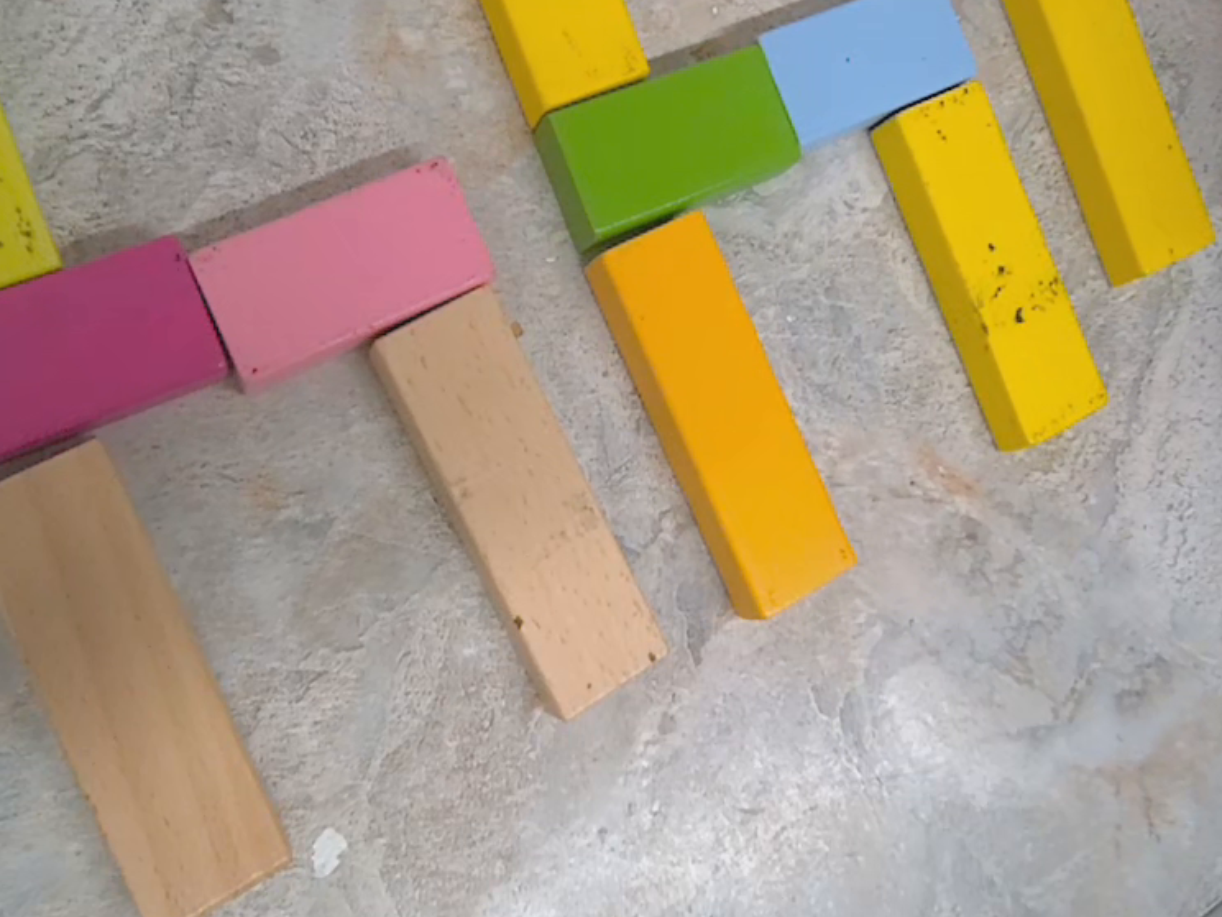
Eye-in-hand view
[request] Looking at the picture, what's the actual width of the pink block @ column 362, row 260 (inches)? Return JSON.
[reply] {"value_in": 1.2}
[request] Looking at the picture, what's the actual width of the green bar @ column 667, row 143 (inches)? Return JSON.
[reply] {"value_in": 1.2}
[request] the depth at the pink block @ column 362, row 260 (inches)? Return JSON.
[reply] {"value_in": 9.6}
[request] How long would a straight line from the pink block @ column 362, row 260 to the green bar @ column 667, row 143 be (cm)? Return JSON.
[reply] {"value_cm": 7.9}
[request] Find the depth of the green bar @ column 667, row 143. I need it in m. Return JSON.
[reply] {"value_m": 0.270}
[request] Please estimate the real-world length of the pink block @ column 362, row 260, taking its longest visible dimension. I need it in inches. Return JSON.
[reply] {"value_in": 2.3}
